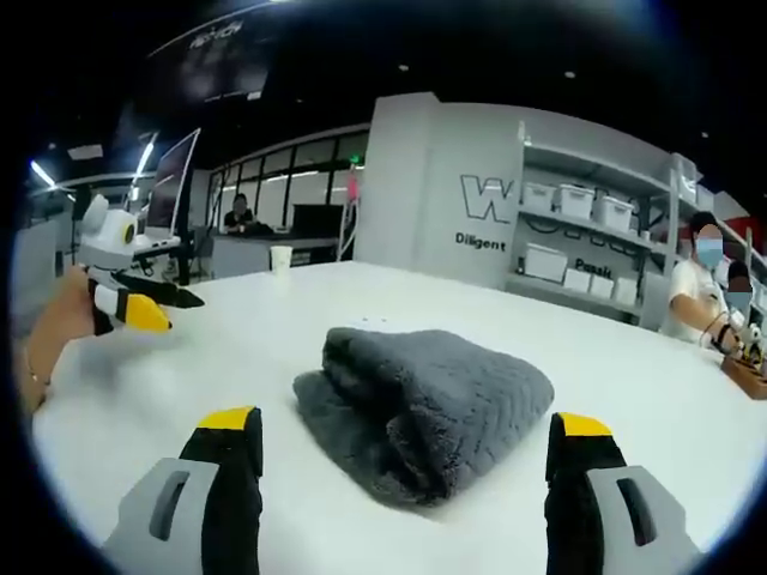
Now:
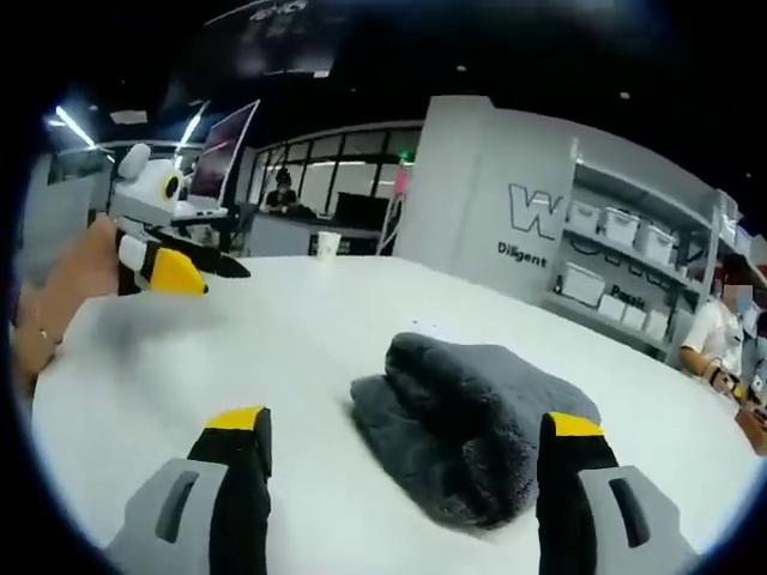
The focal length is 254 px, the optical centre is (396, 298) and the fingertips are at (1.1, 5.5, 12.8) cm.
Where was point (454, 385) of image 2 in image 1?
[376, 369]
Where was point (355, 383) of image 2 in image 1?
[296, 380]
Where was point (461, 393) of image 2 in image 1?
[381, 375]
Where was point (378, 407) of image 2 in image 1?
[317, 400]
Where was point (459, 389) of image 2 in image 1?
[379, 372]
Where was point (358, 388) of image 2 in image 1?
[299, 384]
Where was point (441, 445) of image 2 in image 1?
[374, 427]
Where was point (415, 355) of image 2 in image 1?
[342, 347]
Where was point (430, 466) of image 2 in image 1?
[366, 448]
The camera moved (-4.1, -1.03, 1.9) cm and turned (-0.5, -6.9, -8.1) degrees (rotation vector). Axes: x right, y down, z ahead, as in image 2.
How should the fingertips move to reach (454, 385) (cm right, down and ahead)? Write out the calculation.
Match in image 1: (376, 369)
Lens distortion: too large to triangulate
Estimated depth: about 16.1 cm
Right of the camera: about 3.9 cm
Down from the camera: about 5.9 cm
Offset = (right, down, depth) - fingertips = (3.9, 5.9, 16.1) - (1.1, 5.5, 12.8) = (2.8, 0.4, 3.3) cm
Is that point where the fingertips would close? no
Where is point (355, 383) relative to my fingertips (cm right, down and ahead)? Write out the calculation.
Match in image 1: (296, 380)
Lens distortion: too large to triangulate
Estimated depth: about 20.9 cm
Right of the camera: about -3.6 cm
Down from the camera: about 7.4 cm
Offset = (right, down, depth) - fingertips = (-3.6, 7.4, 20.9) - (1.1, 5.5, 12.8) = (-4.7, 1.9, 8.1) cm
Is that point where the fingertips would close? no
